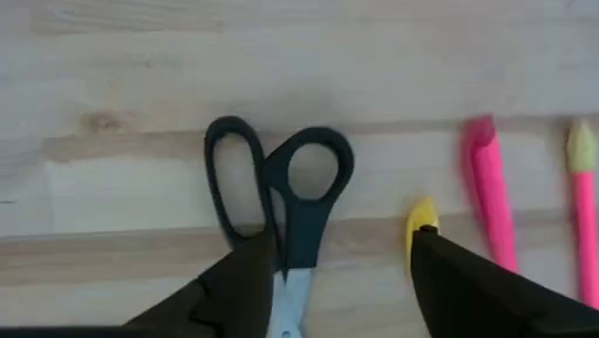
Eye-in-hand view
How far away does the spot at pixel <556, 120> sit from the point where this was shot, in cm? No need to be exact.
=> 18
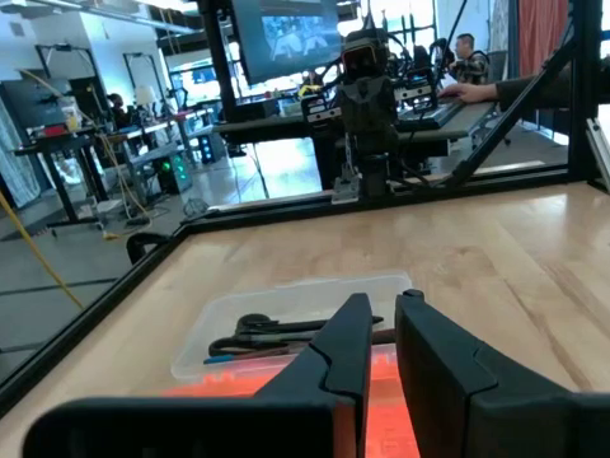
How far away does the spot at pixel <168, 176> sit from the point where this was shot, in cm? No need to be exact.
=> 398
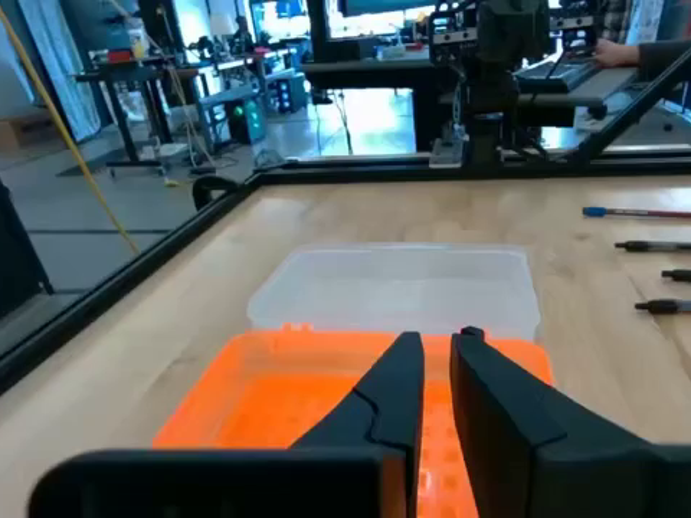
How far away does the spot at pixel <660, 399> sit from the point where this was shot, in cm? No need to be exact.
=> 28
